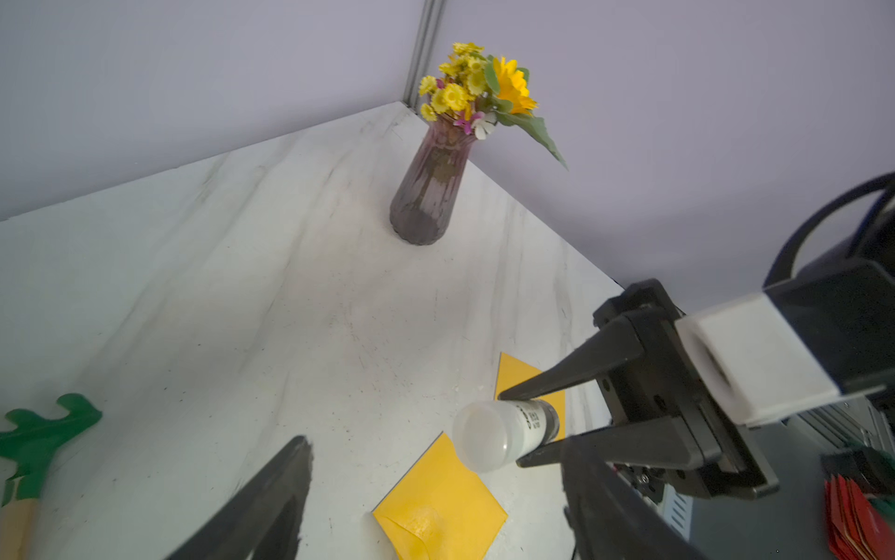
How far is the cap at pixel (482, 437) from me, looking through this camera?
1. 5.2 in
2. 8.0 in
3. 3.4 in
1. 5.2 in

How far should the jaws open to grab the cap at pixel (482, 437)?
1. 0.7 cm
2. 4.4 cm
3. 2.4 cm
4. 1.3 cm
3. 2.4 cm

